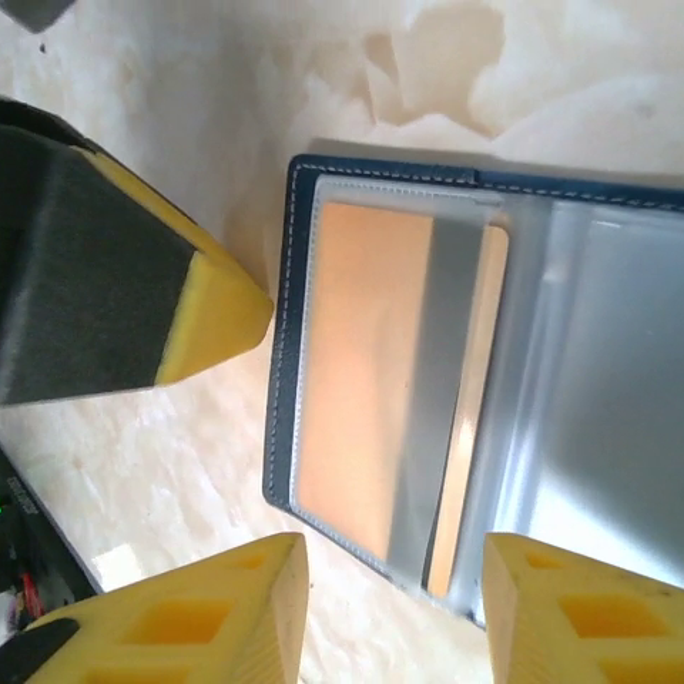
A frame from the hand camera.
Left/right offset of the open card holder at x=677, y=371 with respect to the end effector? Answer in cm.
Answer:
right 4.8
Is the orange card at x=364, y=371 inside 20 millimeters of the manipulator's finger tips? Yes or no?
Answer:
No.
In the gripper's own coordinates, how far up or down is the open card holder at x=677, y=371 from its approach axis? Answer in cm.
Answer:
up 2.8
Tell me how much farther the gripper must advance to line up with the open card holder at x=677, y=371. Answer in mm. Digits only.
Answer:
15
